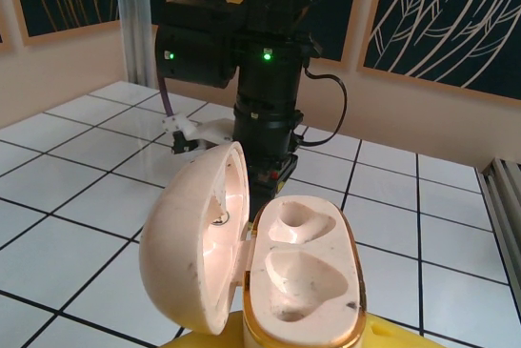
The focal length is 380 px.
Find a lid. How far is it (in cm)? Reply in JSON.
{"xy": [195, 229], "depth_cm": 6.1}
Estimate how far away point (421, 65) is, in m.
0.654
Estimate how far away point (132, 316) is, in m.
0.317
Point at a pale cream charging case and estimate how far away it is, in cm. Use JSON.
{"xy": [296, 270], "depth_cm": 7.7}
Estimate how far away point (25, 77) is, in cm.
55.6
